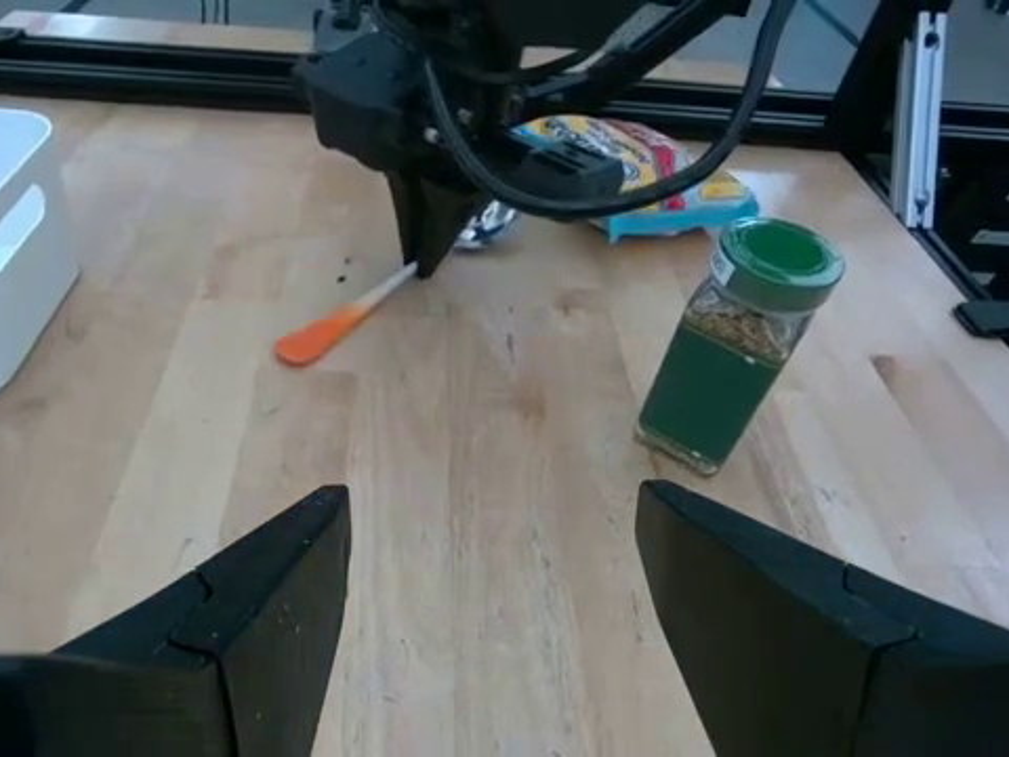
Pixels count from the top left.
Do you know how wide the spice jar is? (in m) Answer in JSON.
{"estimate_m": 0.041}

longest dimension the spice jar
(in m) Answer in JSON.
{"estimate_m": 0.108}

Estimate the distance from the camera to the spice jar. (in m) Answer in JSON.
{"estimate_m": 0.248}

